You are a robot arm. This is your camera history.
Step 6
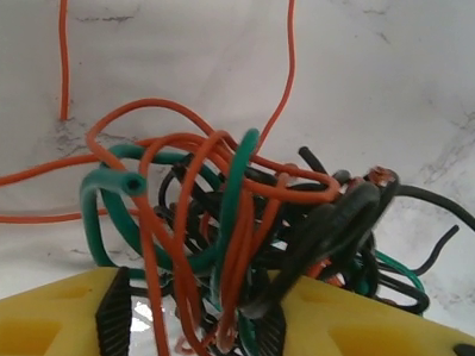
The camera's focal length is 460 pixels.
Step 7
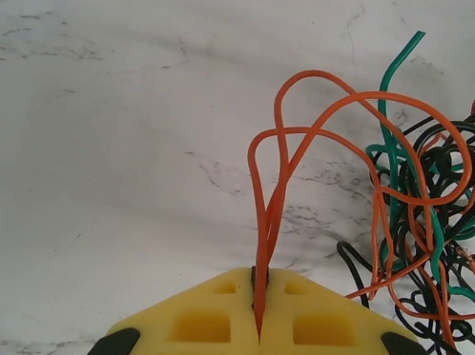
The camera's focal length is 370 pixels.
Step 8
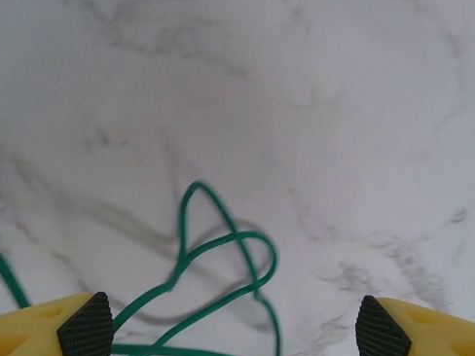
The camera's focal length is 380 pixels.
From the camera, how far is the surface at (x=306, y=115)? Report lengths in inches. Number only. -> 6.9
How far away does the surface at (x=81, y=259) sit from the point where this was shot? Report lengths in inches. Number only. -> 5.4
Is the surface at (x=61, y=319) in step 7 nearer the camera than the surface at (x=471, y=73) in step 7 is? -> Yes
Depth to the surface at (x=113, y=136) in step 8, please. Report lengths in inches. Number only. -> 5.5
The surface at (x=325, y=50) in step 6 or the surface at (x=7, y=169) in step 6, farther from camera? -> surface at (x=325, y=50) in step 6
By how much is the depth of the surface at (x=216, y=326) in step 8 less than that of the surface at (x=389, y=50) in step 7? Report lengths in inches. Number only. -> 1.5
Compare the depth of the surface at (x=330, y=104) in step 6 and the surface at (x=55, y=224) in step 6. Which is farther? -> surface at (x=330, y=104) in step 6
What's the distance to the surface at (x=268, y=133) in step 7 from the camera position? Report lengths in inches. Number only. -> 6.6
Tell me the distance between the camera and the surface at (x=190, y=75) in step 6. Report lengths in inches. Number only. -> 6.2
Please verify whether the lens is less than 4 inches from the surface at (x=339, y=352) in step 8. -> No
